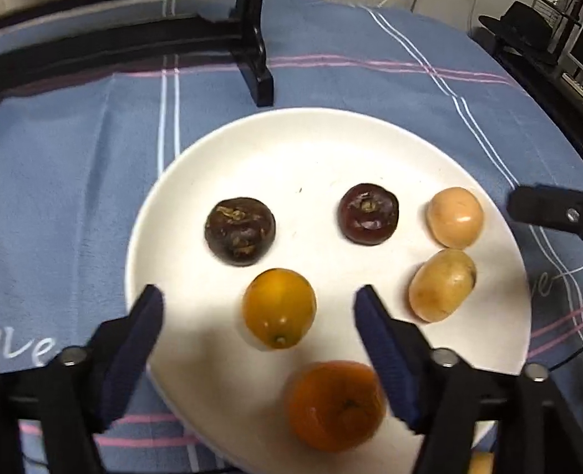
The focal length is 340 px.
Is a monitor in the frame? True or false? False
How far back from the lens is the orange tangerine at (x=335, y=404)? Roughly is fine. 133 millimeters
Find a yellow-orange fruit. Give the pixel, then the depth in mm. (x=278, y=307), 156 millimeters
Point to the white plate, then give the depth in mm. (x=302, y=137), 251 millimeters
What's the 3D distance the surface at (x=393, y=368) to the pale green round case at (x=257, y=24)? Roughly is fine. No pale green round case in view
